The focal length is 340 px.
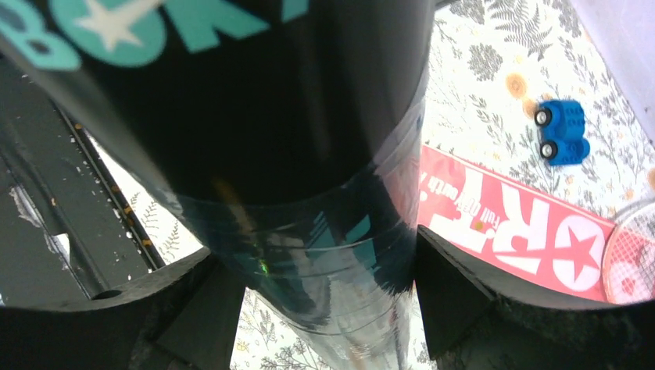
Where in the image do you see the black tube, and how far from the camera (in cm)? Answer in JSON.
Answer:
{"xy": [294, 139], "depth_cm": 5.6}

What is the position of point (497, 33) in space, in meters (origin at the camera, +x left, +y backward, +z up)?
(-0.252, -0.496, 0.224)

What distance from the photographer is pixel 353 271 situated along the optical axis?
3.49 inches

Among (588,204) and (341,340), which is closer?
(341,340)

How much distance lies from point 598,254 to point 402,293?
0.495m

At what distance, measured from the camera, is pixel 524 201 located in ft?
1.479

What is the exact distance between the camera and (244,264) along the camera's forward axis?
0.083m

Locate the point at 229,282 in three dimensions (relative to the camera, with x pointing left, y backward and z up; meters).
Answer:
(0.034, -0.118, -0.034)

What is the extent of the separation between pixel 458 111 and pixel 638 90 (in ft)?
1.111

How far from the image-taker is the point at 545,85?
50.5 centimetres

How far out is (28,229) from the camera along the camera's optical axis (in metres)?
0.326

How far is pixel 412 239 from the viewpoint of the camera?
0.351ft

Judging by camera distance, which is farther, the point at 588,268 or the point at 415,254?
the point at 588,268

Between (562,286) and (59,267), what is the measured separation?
0.594 metres

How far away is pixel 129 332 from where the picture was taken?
0.061m

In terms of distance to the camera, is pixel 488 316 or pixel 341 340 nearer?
pixel 488 316

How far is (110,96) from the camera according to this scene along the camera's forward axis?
48mm

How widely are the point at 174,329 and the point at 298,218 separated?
4.1 cm
